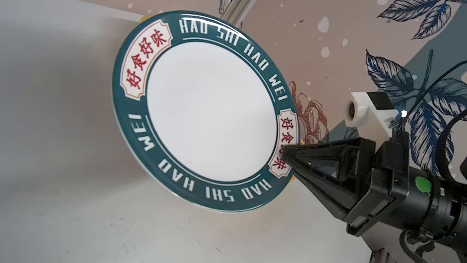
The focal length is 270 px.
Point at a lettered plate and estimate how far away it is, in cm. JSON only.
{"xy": [204, 104], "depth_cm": 24.4}
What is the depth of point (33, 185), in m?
0.265
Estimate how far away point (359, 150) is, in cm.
25.4
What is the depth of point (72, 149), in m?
0.312
